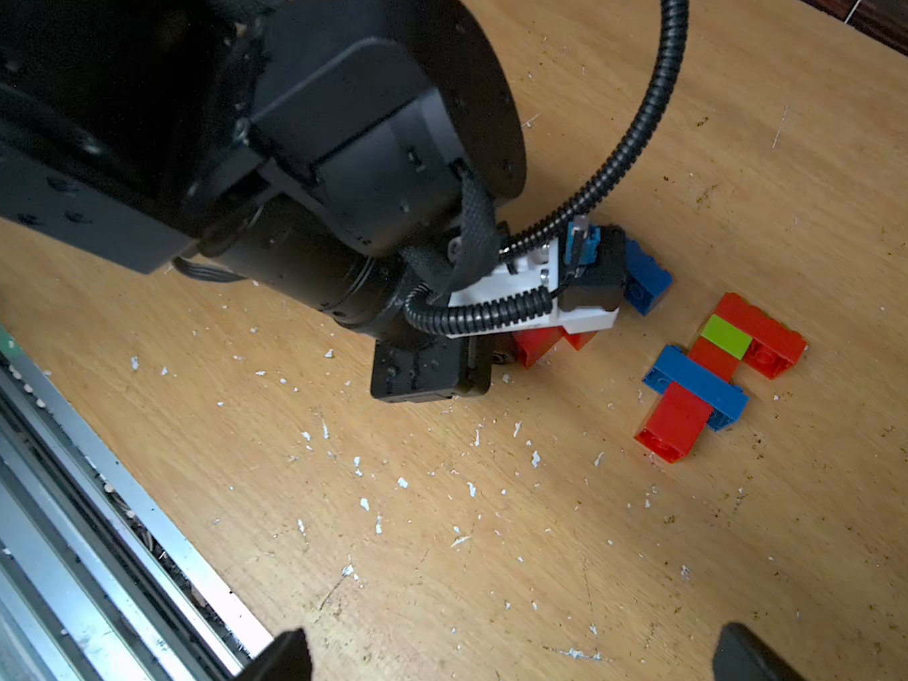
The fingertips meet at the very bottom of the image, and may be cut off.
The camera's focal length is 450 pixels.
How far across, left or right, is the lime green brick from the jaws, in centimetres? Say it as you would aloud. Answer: right by fifteen centimetres
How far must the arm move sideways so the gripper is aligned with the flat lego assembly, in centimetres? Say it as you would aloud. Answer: right by thirteen centimetres
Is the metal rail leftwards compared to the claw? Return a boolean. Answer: true
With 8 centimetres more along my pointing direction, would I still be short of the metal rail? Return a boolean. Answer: true
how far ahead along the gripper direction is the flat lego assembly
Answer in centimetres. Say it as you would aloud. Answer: twenty-one centimetres
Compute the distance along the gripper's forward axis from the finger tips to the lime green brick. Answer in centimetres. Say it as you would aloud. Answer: twenty-three centimetres
